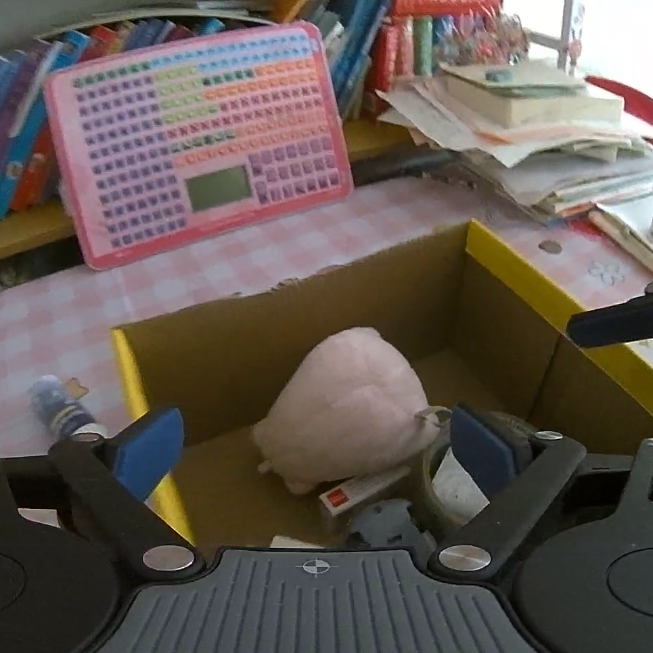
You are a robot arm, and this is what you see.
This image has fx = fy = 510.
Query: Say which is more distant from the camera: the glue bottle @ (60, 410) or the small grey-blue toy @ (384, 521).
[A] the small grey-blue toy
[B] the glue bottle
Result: B
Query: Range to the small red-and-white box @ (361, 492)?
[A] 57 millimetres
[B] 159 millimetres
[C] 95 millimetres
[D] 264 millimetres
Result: D
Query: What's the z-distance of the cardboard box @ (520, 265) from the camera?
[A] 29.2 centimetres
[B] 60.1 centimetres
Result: A
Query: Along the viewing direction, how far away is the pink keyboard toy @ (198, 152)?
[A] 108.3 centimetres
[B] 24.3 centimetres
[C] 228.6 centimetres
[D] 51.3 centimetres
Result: D
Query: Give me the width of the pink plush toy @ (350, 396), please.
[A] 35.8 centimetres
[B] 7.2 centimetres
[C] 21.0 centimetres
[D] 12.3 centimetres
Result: B
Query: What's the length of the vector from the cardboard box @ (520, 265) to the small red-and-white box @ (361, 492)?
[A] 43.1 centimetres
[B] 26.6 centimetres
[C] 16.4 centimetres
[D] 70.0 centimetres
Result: C
